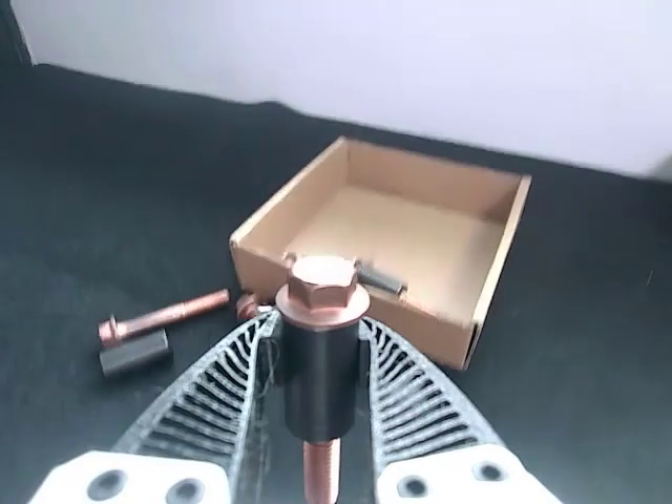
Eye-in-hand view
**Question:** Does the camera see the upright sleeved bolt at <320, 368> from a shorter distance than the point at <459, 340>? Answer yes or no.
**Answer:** yes

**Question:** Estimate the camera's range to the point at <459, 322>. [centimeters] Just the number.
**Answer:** 25.7

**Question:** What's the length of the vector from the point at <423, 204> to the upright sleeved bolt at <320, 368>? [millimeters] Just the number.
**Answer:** 300

